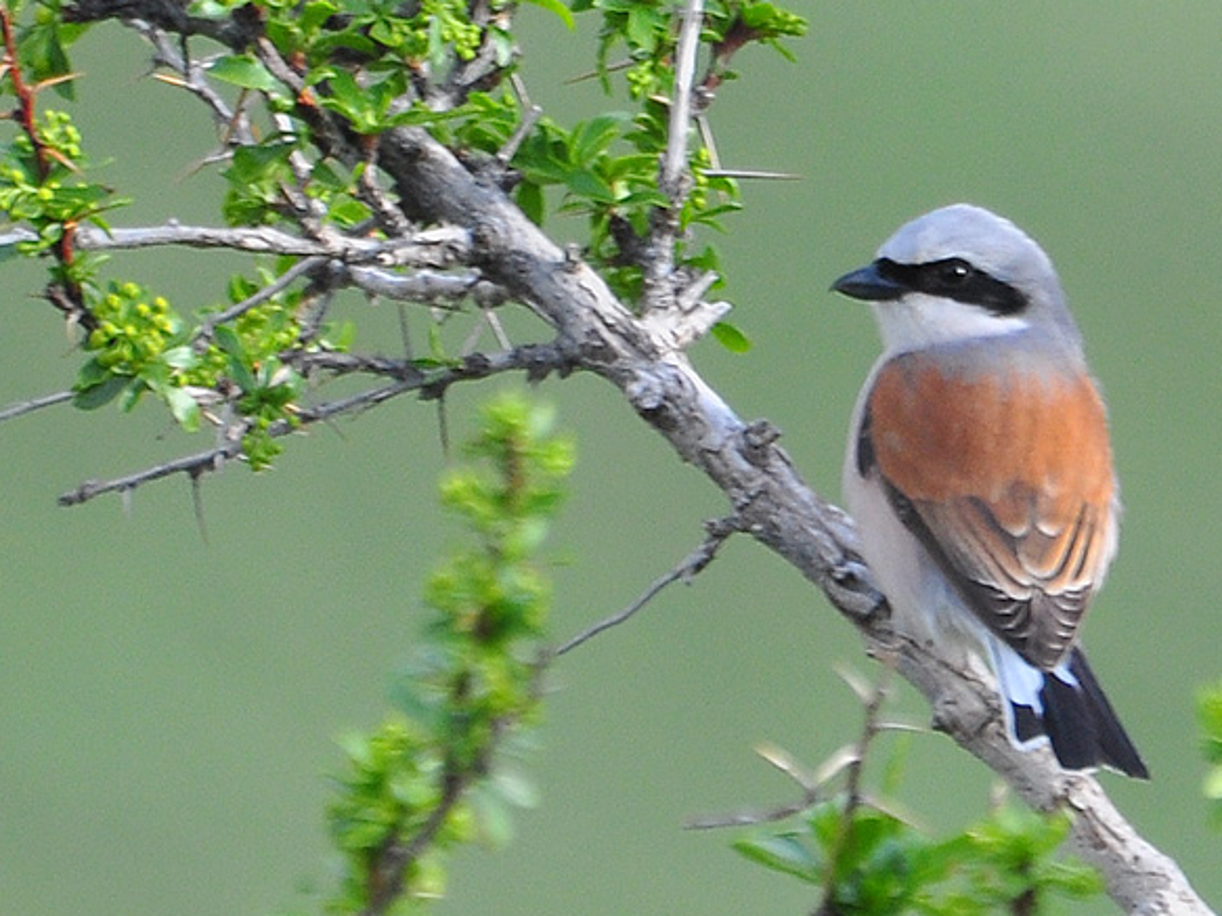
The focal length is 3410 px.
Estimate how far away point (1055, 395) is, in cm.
95.4
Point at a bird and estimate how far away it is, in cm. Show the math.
Pixel: (988, 472)
Edges: (933, 214), (1070, 768)
Size in the image = sqrt((1070 - 933)**2 + (768 - 214)**2) = 571 px
Physical size ~ 15.5 cm
Distance from the camera = focal length * physical size / size in the image = 3410 * 15.5 / 571 = 92.6 cm
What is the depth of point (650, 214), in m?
0.733
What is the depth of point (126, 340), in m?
0.677
